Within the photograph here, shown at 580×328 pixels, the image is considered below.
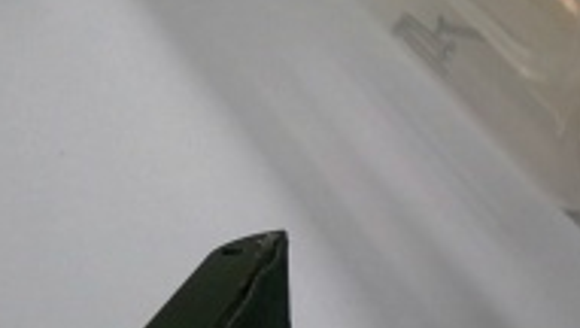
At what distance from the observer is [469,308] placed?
18.4 centimetres

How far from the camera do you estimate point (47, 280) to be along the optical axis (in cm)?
23.4

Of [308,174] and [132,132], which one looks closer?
[308,174]

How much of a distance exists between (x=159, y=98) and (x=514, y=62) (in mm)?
139

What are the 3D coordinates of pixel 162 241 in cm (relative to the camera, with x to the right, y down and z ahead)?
(-4.1, 2.6, 22.8)

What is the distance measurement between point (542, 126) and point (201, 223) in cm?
11.5

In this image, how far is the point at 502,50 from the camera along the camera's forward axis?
0.581 ft

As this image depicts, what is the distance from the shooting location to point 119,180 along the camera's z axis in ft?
0.81

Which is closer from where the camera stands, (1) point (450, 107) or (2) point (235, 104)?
(1) point (450, 107)

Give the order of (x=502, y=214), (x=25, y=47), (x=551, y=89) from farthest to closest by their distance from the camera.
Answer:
1. (x=25, y=47)
2. (x=502, y=214)
3. (x=551, y=89)

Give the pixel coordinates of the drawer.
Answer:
[563,47]

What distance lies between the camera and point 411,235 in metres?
0.20

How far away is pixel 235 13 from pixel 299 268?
115mm

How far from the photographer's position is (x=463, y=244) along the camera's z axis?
0.20m

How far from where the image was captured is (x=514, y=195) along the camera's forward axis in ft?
0.65

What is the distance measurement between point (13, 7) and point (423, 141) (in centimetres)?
19.4

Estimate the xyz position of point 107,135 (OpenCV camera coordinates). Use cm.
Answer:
(-6.5, -1.0, 26.1)

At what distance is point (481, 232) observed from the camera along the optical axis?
0.20 metres
